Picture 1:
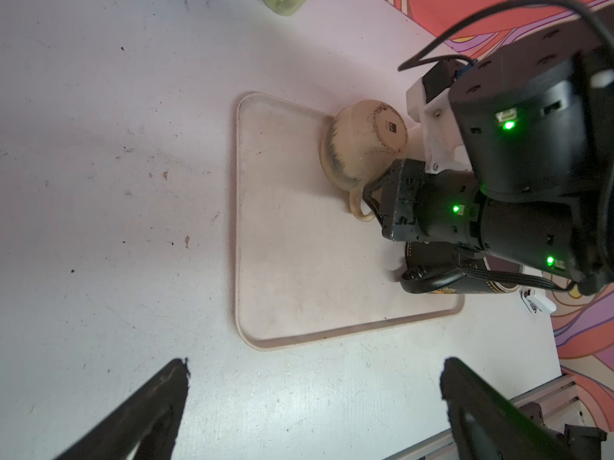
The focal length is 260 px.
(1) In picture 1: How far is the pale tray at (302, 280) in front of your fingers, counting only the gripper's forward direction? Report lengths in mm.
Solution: 183 mm.
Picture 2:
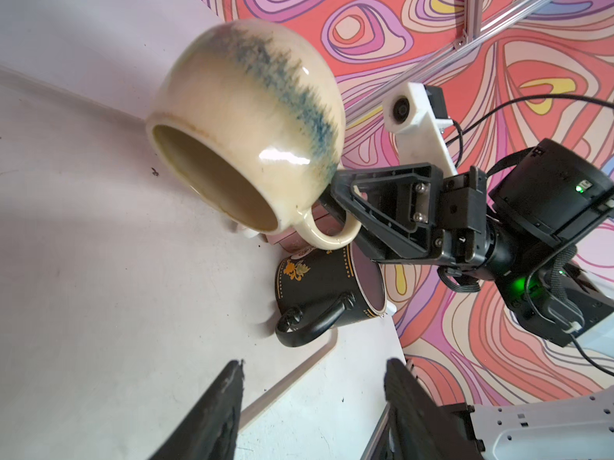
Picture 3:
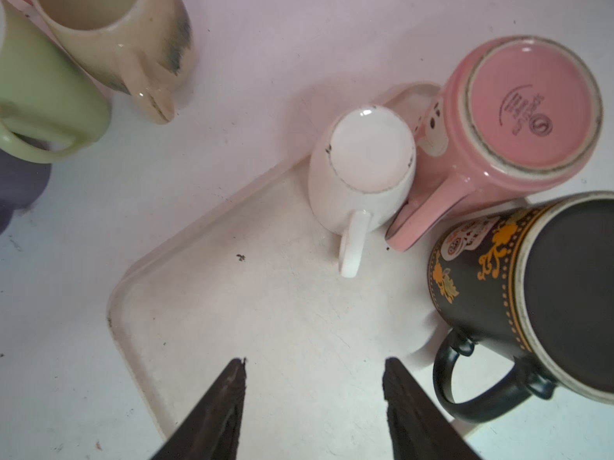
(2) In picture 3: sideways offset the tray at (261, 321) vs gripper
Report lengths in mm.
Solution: Left 47 mm.
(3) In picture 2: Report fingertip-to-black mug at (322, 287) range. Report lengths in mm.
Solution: 209 mm.
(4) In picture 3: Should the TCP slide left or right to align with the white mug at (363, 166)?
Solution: Right.
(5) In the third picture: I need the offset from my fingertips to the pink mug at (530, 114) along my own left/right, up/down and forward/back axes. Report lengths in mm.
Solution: Right 122 mm / up 75 mm / forward 93 mm.
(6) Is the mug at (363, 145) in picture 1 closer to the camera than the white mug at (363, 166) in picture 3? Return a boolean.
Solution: False
